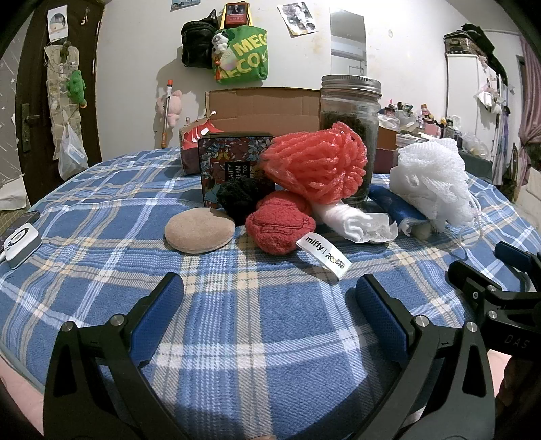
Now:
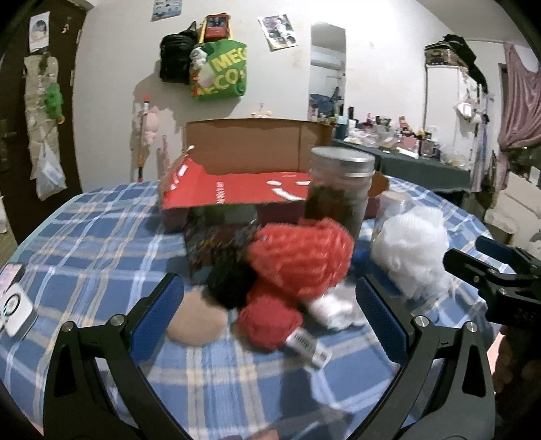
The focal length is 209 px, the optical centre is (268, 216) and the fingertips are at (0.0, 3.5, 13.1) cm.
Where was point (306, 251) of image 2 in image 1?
[317, 144]
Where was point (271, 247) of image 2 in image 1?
[282, 148]
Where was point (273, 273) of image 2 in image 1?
[284, 171]
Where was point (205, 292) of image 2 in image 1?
[215, 208]
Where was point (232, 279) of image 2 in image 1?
[242, 184]
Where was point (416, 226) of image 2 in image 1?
[431, 147]
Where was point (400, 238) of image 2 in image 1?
[415, 158]
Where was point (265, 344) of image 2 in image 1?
[271, 241]
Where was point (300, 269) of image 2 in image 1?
[310, 162]
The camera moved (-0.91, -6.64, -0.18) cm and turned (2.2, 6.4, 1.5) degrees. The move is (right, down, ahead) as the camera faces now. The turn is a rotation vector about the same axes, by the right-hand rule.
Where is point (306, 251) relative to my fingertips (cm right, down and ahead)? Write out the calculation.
Match in image 1: (317, 144)
Lens distortion: small
With the camera's turn undone = (317, 144) rotated by (-2.2, -6.4, -1.5) degrees = (291, 153)
Shift in y = 153 − 251 = -98 px
Pixels from centre = 153 − 216 = -63 px
Depth = (focal length × move down − pixels from centre × move ahead) / shift = (209 × (-6.64) − (-63) × (-0.18)) / (-98) = (-1387.76 − 11.34) / (-98) = -1399.1 / (-98) = 14.3 cm
Right of the camera = (x − centre x) × depth / focal length = (306 − 268) × 14.3 / 209 = 2.6 cm
Down from the camera = (y − centre y) × depth / focal length = (251 − 216) × 14.3 / 209 = 2.4 cm
Offset = (right, down, depth) − fingertips = (2.6, 2.4, 14.3) − (0.0, 3.5, 13.1) = (2.6, -1.1, 1.2) cm
Between the fingers? maybe
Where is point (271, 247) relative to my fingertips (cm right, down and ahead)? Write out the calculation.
Match in image 1: (282, 148)
Lens distortion: small
With the camera's turn undone = (282, 148) rotated by (-2.2, -6.4, -1.5) degrees = (257, 157)
Shift in y = 157 − 247 = -90 px
Pixels from centre = 157 − 216 = -59 px
Depth = (focal length × move down − pixels from centre × move ahead) / shift = (209 × (-6.64) − (-59) × (-0.18)) / (-90) = (-1387.76 − 10.62) / (-90) = -1398.38 / (-90) = 15.5 cm
Right of the camera = (x − centre x) × depth / focal length = (271 − 268) × 15.5 / 209 = 0.2 cm
Down from the camera = (y − centre y) × depth / focal length = (247 − 216) × 15.5 / 209 = 2.3 cm
Offset = (right, down, depth) − fingertips = (0.2, 2.3, 15.5) − (0.0, 3.5, 13.1) = (0.2, -1.2, 2.4) cm
Between the fingers? no
